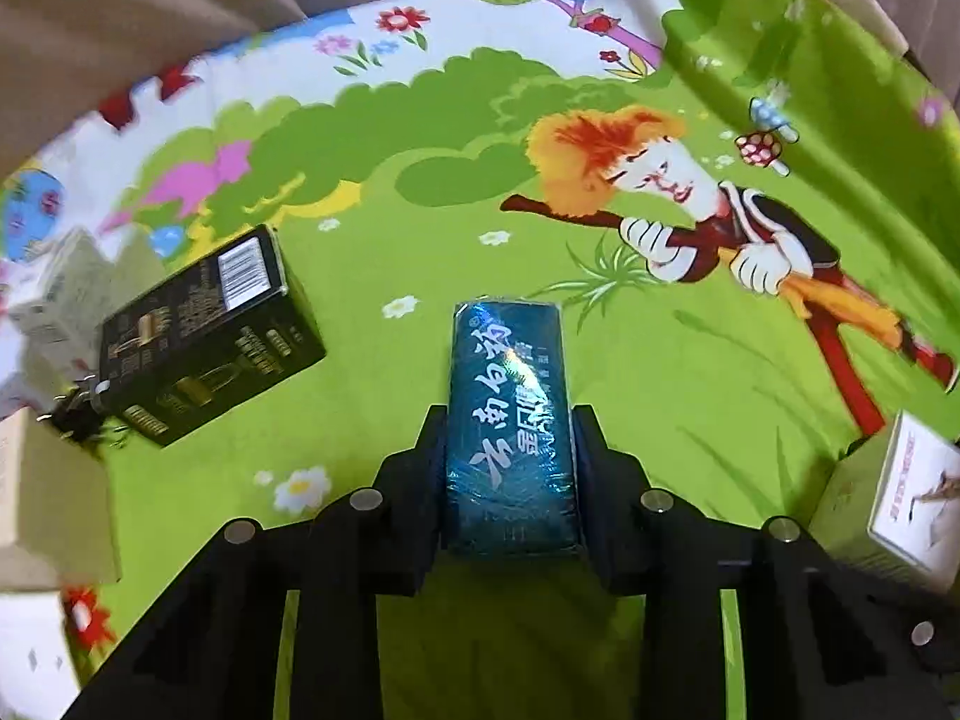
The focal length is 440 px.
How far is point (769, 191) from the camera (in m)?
0.206
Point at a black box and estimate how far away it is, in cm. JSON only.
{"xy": [212, 331], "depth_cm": 10.8}
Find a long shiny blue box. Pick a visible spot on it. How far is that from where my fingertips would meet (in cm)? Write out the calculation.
Where the fingertips would meet: pixel (506, 416), depth ≈ 13.1 cm
Long shiny blue box: pixel (507, 422), depth ≈ 10.0 cm
Ahead = object depth - fingertip depth = 10.0 - 13.1 = -3.1 cm
Right of the fingertips ≈ 0.0 cm
Down from the fingertips ≈ -0.7 cm
Straight-line distance = √(ahead² + right² + down²) = √((-3.1)² + 0.0² + (-0.7)²) = 3.2 cm
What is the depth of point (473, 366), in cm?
10.9
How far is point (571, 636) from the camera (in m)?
0.088
